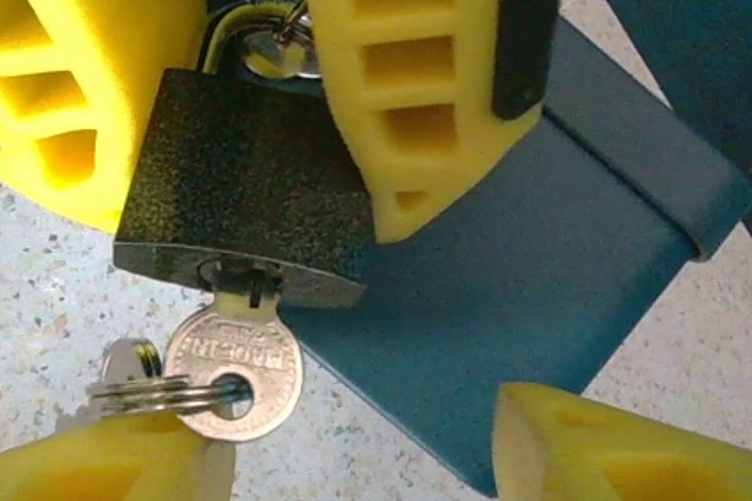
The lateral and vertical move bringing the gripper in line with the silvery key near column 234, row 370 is 15 millimeters left and 17 millimeters up.
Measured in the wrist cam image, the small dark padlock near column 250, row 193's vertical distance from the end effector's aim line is 34 millimeters up.
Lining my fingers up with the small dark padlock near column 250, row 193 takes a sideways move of 13 millimeters left.
